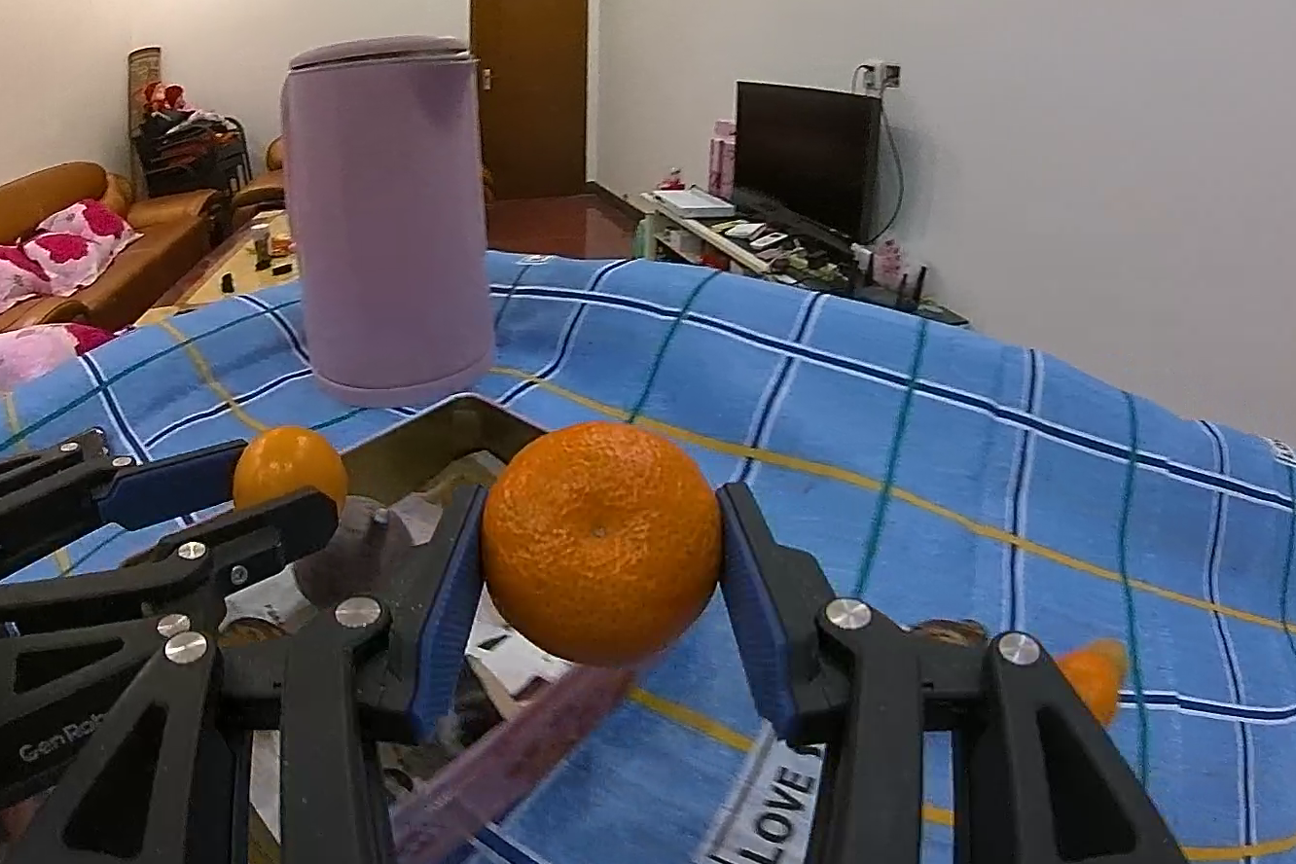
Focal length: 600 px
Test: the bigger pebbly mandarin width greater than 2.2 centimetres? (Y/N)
Y
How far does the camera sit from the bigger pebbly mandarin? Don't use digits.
ten centimetres
